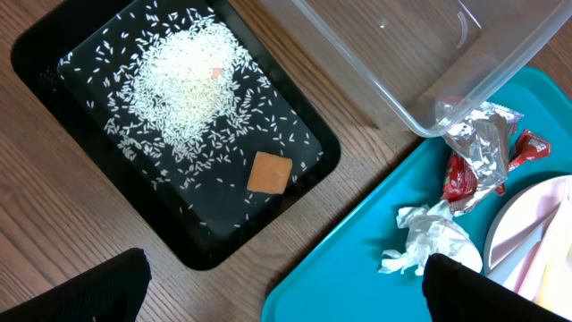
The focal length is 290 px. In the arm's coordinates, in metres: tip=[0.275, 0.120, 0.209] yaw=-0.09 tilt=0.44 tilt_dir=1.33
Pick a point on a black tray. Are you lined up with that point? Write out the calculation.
Black tray: at (203, 244)
Going straight down, the gripper lands at: (271, 191)
Offset right in the image ≈ -0.071 m
Offset up in the image ≈ -0.059 m
Image right, in the arm's axes = (cos(yaw), sin(yaw)) = (cos(-0.09), sin(-0.09)) = (0.996, -0.090)
Image up, in the arm's axes = (-sin(yaw), cos(yaw)) = (0.090, 0.996)
Move = offset right · image right + offset up · image up = -0.071 · (0.996, -0.090) + (-0.059) · (0.090, 0.996) = (-0.076, -0.052) m
Target = tip + move = (0.275, 0.120) + (-0.076, -0.052) = (0.199, 0.068) m
Length of the move = √((-0.076)² + (-0.052)²) = 0.092 m
Lined up (within 0.02 m)? 0.092 ≥ 0.02, so no
